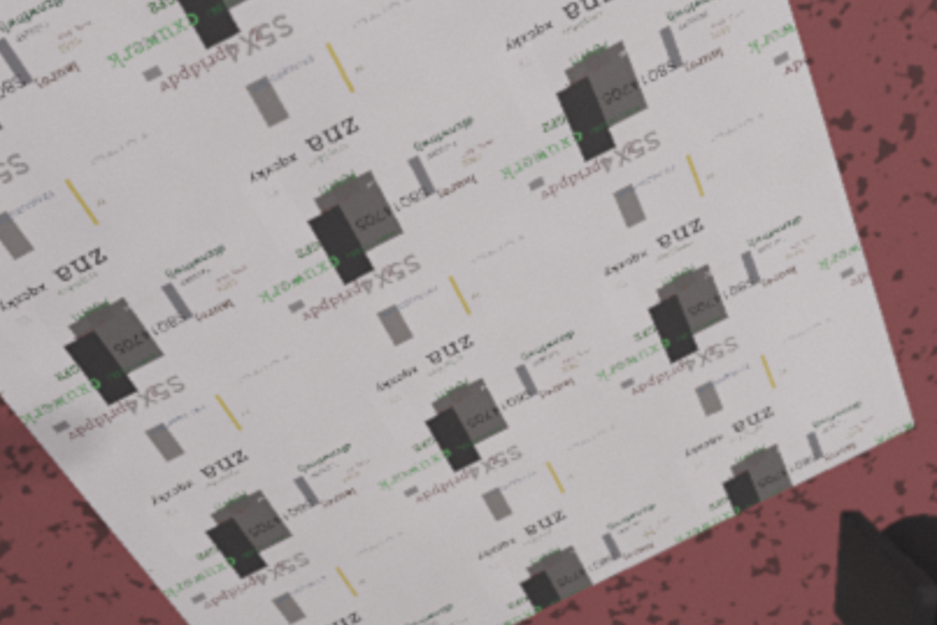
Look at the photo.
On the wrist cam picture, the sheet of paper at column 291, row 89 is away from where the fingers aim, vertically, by 0.051 metres up.
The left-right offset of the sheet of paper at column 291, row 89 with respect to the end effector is 0.023 metres left.
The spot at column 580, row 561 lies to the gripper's right.
